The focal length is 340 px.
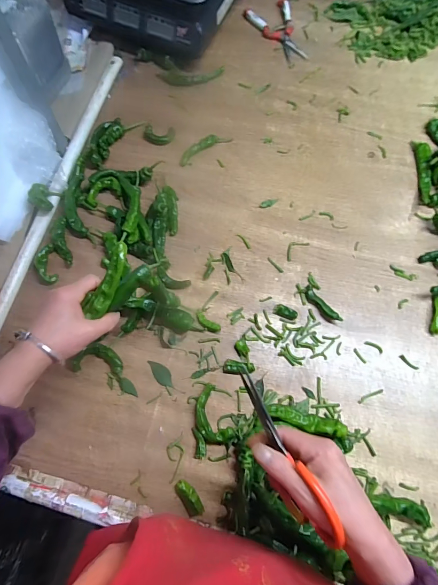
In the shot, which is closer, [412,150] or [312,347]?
[312,347]

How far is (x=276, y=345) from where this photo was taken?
56.2cm

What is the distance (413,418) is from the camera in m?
0.523

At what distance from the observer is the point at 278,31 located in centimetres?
84.1

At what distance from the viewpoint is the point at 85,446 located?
50.2 centimetres

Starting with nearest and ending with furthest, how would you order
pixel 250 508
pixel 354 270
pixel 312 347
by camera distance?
1. pixel 250 508
2. pixel 312 347
3. pixel 354 270

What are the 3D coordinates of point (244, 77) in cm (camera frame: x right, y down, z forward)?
(5.5, -47.5, 80.0)

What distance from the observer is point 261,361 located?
0.551 m

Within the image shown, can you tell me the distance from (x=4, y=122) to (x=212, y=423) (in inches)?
24.05

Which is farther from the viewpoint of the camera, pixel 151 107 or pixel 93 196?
pixel 151 107

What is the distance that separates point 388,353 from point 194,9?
74.5 centimetres

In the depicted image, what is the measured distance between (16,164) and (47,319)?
16.41 inches

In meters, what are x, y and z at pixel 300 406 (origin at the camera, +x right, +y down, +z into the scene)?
(0.125, 0.177, 0.523)

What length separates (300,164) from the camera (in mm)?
708

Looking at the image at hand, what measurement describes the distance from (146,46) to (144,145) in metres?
0.243

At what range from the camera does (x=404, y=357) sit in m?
0.558

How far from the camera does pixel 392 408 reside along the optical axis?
52.8cm

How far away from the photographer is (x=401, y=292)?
603 mm

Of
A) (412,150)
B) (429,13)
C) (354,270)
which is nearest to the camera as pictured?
(354,270)

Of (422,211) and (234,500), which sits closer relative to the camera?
(234,500)

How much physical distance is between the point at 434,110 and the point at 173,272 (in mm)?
647

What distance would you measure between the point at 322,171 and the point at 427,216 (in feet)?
0.681

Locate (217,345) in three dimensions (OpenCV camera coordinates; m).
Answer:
(-0.004, 0.089, 0.558)
